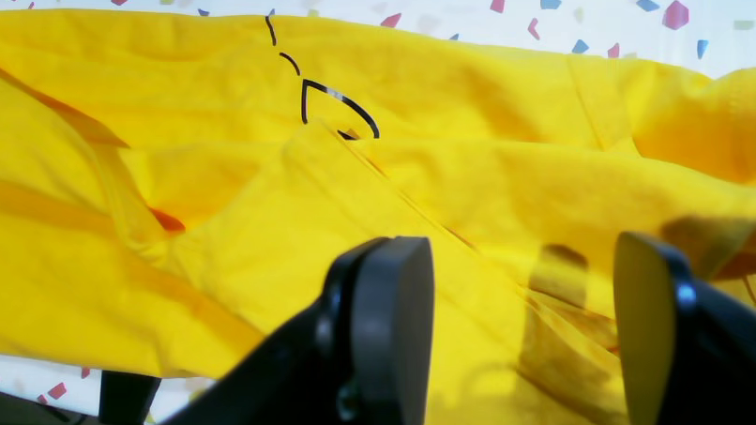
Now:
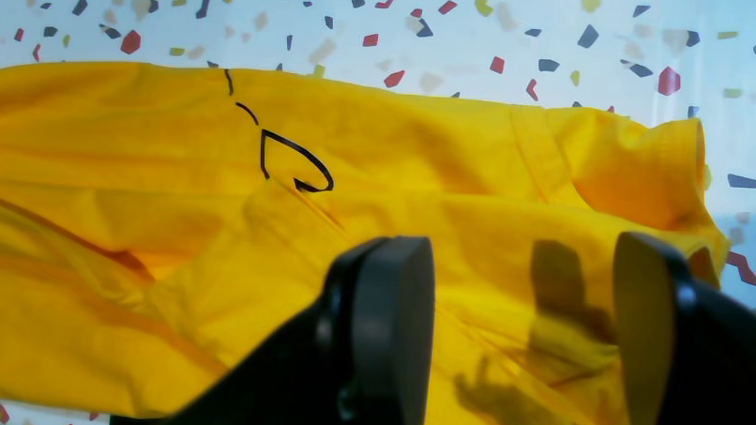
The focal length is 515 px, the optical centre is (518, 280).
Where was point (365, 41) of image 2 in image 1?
out of view
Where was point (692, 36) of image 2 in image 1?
out of view
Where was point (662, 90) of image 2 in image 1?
[670, 24]
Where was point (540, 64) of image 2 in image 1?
[542, 2]
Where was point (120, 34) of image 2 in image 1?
out of view
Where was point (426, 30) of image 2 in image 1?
out of view
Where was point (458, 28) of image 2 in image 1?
out of view
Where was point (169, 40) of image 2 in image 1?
out of view
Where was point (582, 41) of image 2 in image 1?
out of view
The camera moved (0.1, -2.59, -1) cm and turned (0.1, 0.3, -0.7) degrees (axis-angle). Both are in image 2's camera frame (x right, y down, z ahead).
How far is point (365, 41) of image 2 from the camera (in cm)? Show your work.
Same point in image 1: out of view, so can't triangulate
Depth by eye ≈ 27.7 cm
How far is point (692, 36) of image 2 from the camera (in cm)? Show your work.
Same point in image 1: out of view, so can't triangulate
Depth by eye ≈ 25.6 cm
